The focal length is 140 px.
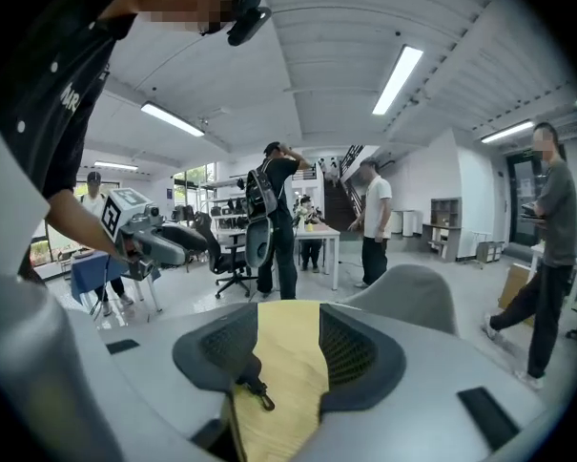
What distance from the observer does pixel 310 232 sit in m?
1.794

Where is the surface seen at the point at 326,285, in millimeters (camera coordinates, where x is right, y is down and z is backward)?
(548, 786, -1956)

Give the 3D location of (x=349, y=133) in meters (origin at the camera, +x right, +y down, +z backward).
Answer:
(1.469, -2.359, -2.956)

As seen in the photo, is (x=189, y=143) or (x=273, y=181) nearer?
(x=273, y=181)

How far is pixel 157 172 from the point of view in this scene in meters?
4.044

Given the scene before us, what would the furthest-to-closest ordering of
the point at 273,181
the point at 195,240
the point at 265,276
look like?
1. the point at 265,276
2. the point at 273,181
3. the point at 195,240

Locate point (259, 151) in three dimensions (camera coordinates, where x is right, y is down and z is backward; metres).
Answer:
(-0.748, -2.101, -3.493)

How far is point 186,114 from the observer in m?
1.863

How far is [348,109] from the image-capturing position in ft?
6.995

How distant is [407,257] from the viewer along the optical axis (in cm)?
263.9

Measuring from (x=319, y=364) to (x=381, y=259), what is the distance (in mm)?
1602

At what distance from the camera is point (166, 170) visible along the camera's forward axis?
400.0 cm

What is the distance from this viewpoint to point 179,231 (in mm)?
240

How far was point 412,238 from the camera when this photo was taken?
3208 mm

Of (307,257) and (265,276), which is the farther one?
(307,257)

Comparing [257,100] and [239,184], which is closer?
[257,100]

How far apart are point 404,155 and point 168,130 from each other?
6.192 m

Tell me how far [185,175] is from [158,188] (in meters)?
1.453

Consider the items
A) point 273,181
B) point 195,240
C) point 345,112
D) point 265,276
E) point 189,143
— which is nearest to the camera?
point 195,240

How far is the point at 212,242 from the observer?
5.892 feet

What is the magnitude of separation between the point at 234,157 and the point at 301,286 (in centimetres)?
381.3

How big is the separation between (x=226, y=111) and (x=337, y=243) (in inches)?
101.83

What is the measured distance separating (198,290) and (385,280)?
2266mm
